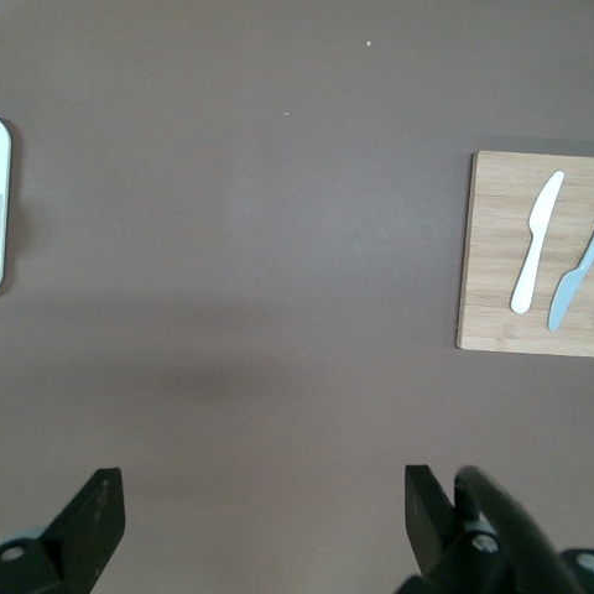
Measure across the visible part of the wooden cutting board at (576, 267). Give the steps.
Actual size ≈ 23.7 cm
Endpoints: (572, 354), (583, 157)
Size in pixels = √((583 − 572)² + (354 − 157)²) = 197 px
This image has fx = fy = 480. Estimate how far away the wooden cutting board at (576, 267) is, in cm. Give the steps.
Depth = focal length × actual size ÷ size in pixels = 480 × 23.7 ÷ 197 = 57.7 cm
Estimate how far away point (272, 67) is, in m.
0.566
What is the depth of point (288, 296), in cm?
59.1
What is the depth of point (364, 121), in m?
0.573
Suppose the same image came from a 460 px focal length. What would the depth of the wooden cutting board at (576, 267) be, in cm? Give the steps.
Depth = focal length × actual size ÷ size in pixels = 460 × 23.7 ÷ 197 = 55.3 cm
